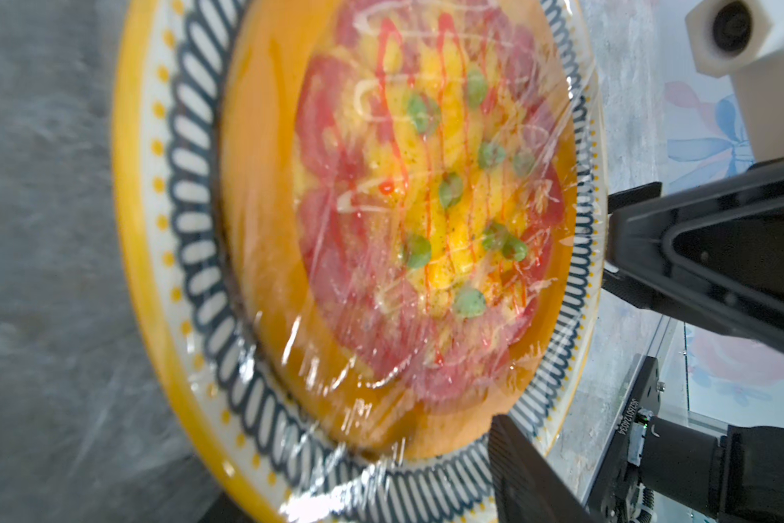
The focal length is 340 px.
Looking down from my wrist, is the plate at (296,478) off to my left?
Yes.
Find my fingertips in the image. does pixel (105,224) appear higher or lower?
In the image, pixel (105,224) appears higher than the fingertips.
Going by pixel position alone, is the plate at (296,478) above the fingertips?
No.
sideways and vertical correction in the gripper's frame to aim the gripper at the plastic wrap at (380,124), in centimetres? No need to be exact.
Left by 1 centimetre / up by 7 centimetres.
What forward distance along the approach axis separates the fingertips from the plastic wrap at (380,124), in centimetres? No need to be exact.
3 centimetres.
